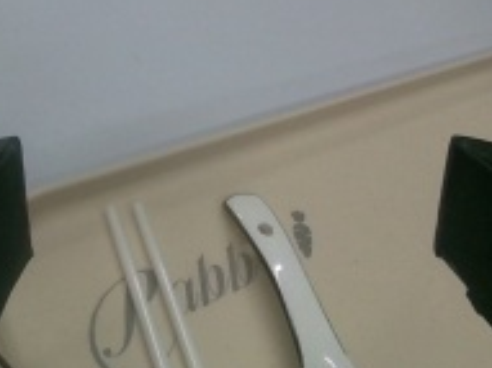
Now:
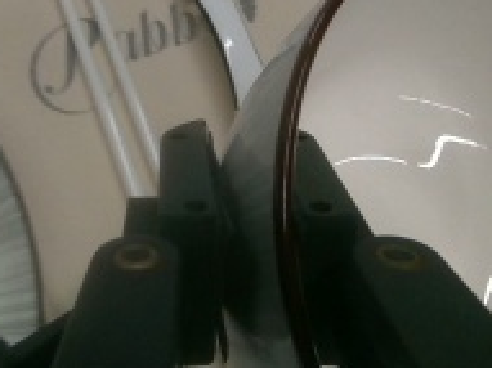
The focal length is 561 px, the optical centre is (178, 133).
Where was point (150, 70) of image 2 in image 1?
[209, 321]
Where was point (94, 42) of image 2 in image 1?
[151, 295]
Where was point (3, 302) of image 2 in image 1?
out of view
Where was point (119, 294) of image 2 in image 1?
on the gripper
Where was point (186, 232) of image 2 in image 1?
out of view
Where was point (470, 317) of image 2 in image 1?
on the gripper
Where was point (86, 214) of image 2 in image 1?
out of view
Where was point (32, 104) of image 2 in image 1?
out of view
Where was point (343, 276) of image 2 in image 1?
on the gripper
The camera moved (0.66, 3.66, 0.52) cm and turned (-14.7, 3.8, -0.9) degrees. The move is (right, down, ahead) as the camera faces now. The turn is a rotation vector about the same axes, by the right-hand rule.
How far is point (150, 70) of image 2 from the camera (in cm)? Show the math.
Match in image 1: (209, 321)
Lens distortion: small
Without the rotation = (209, 321) rotated by (14.7, -3.8, 0.9) degrees = (169, 170)
Parallax in y = 170 - 70 = 100 px
Pixels from centre = 170 - 133 = 37 px
Depth = (focal length * move down - pixels from centre * move ahead) / parallax = (561 * 3.66 - 37 * 0.52) / 100 = (2053.26 - 19.24) / 100 = 2034.02 / 100 = 20.3 cm
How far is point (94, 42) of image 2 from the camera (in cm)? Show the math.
Match in image 1: (151, 295)
Lens distortion: small
Without the rotation = (151, 295) rotated by (14.7, -3.8, 0.9) degrees = (114, 146)
Parallax in y = 146 - 42 = 104 px
Pixels from centre = 146 - 133 = 13 px
Depth = (focal length * move down - pixels from centre * move ahead) / parallax = (561 * 3.66 - 13 * 0.52) / 104 = (2053.26 - 6.76) / 104 = 2046.5 / 104 = 19.7 cm
